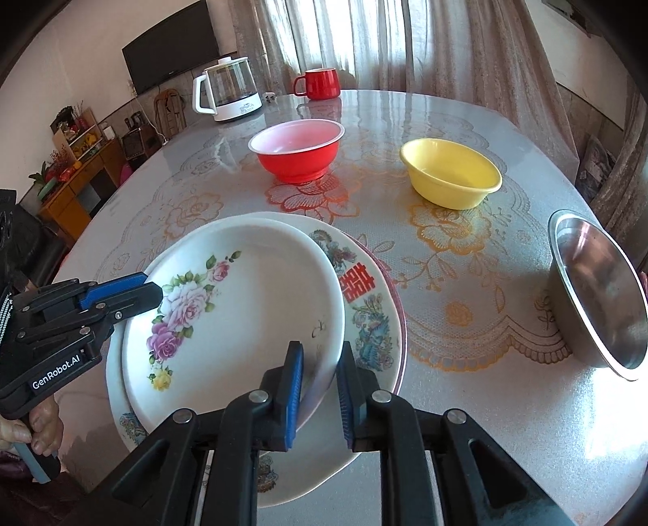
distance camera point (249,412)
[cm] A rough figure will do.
7cm
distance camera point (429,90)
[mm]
1175mm
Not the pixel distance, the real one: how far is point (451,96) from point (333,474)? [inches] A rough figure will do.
72in
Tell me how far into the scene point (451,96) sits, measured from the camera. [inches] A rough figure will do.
43in
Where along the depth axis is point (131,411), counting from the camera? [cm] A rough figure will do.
11cm
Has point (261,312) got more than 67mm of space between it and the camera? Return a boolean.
true
